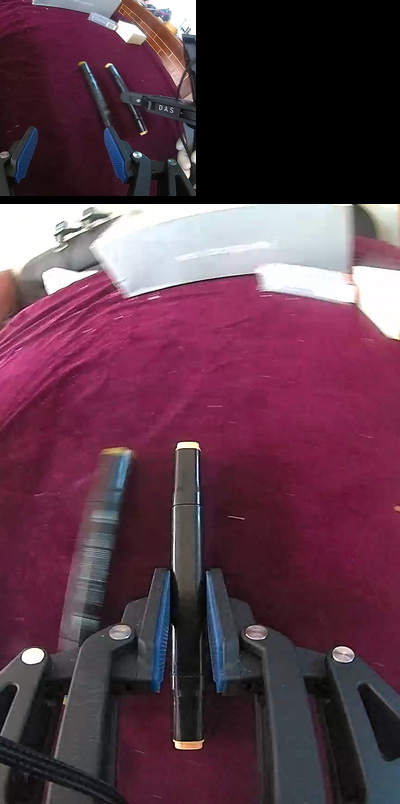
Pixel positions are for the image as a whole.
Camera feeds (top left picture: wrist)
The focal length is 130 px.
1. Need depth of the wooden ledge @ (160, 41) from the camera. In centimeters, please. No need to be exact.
about 86 cm
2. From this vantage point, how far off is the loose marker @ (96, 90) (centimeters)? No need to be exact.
about 20 cm
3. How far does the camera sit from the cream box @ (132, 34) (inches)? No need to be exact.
about 14 in
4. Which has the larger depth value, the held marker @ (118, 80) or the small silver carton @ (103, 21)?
the small silver carton
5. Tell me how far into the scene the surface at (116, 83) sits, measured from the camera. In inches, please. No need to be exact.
about 9 in
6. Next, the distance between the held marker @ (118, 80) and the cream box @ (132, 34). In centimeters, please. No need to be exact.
about 22 cm
